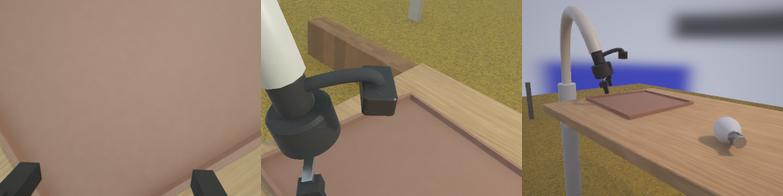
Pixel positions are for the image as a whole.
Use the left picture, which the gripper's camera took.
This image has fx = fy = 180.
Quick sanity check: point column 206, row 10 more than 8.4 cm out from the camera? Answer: Yes.
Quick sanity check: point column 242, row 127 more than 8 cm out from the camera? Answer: Yes.
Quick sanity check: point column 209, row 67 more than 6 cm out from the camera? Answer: Yes.
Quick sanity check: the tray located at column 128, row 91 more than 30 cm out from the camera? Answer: No.
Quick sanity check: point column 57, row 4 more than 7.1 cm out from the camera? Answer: Yes.
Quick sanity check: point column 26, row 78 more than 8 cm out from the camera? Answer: Yes.
